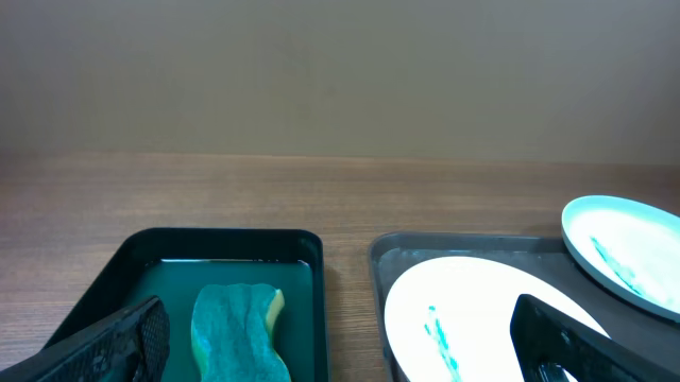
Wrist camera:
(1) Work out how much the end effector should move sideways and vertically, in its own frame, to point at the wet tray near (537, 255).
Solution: 23.2 cm to the right / 17.3 cm down
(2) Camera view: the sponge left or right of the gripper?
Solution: left
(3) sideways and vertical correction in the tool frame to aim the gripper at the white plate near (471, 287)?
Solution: 12.9 cm to the right / 16.1 cm down
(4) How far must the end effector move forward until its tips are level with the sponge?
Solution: 13.0 cm
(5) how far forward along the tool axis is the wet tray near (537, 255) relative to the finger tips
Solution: 26.0 cm
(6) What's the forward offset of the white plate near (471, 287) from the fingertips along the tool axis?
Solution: 19.3 cm
